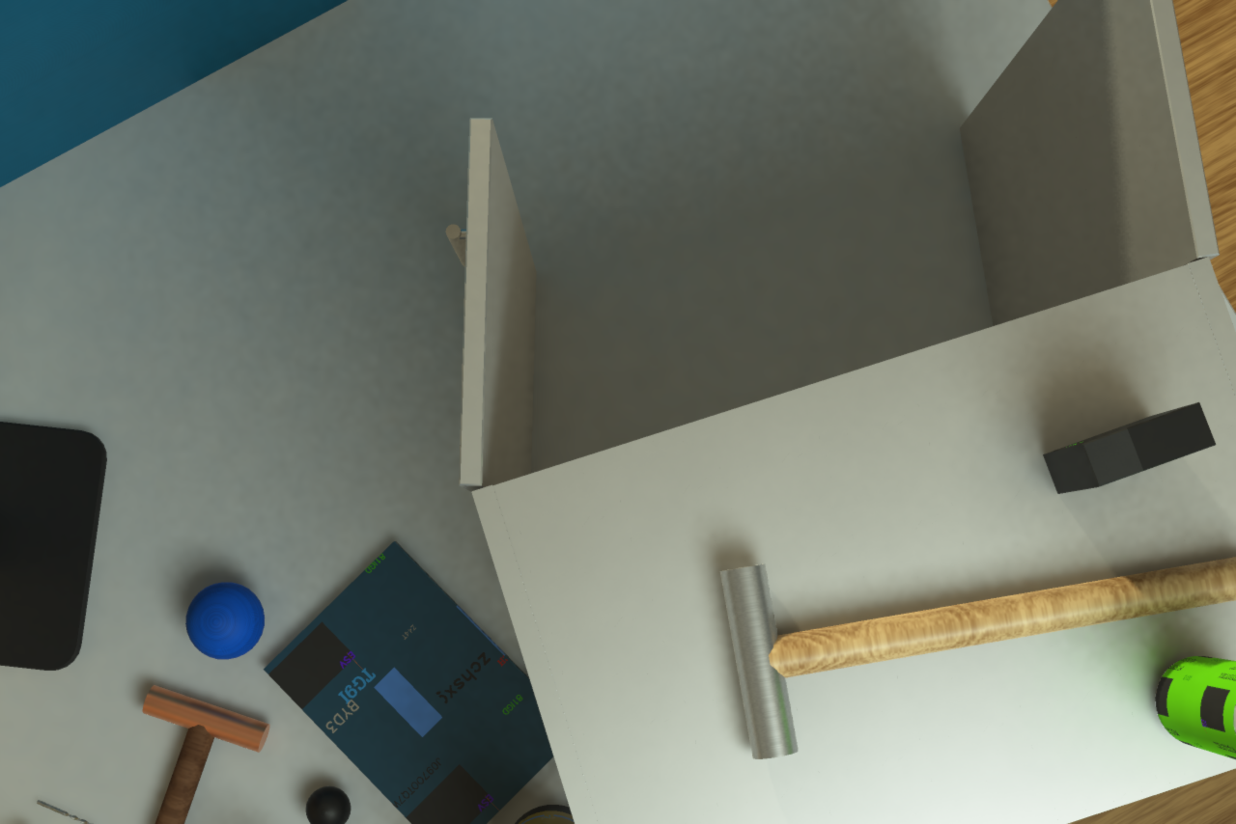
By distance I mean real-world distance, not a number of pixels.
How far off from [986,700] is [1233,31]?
1868mm

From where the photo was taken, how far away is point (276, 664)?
149.0cm

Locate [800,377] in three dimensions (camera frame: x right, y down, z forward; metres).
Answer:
(0.169, -0.032, 1.527)

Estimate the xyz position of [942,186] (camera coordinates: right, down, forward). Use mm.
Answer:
(304, -211, 1544)

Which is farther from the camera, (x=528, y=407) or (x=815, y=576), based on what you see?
(x=528, y=407)

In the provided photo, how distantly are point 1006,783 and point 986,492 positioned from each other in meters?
0.172

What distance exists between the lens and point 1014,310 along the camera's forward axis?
144.5 centimetres

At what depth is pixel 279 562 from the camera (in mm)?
1512

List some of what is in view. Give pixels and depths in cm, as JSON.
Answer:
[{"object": "ball", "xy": [328, 806], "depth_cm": 145.3}, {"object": "box", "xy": [1130, 449], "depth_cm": 90.5}]

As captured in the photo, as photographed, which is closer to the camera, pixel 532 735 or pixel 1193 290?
pixel 1193 290

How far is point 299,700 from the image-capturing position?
1.487 m

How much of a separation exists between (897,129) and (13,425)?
864mm

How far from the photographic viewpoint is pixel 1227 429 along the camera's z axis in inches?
39.03

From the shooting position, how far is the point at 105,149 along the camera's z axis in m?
1.549

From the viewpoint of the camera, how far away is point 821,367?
1.528m

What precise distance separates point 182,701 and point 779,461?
726 millimetres

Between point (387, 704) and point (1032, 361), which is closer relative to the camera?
point (1032, 361)

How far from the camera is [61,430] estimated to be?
1514 millimetres
